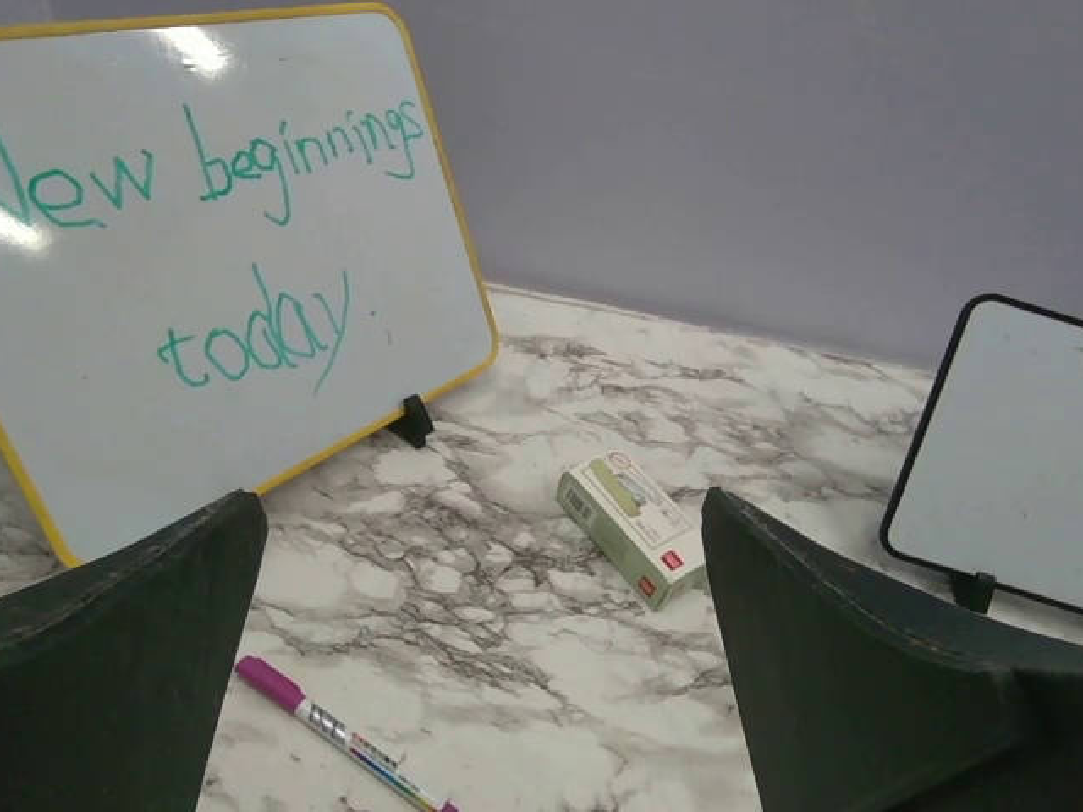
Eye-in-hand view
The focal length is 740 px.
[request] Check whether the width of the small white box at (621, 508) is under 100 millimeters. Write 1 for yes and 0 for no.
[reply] 1
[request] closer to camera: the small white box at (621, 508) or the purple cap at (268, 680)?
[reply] The purple cap.
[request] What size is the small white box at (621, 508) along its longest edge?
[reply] 11.3 centimeters.
